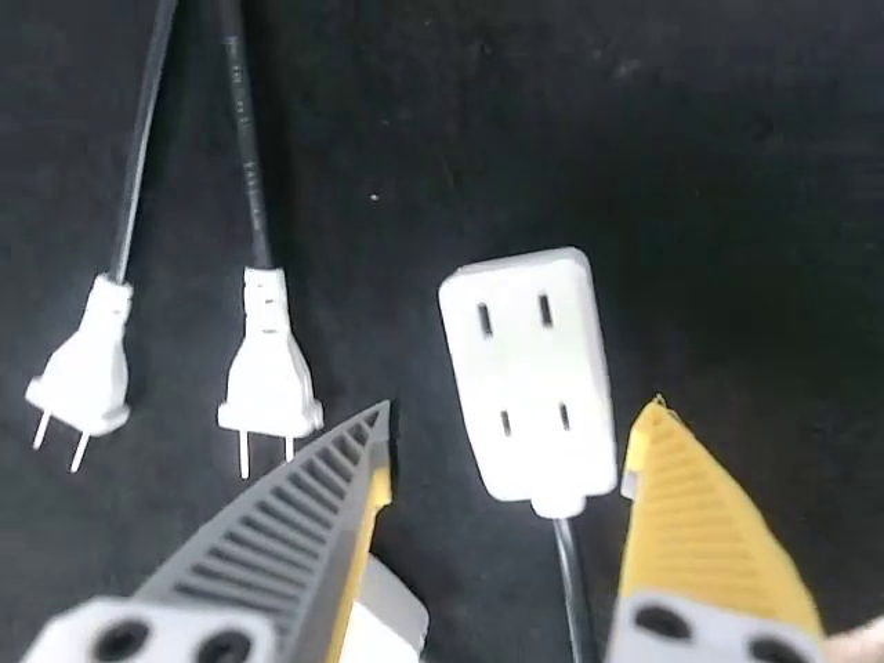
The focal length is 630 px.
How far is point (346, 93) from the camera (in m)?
0.151
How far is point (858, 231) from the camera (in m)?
0.128
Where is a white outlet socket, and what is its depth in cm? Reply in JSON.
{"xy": [533, 372], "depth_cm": 13.3}
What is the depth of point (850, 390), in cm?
13.5
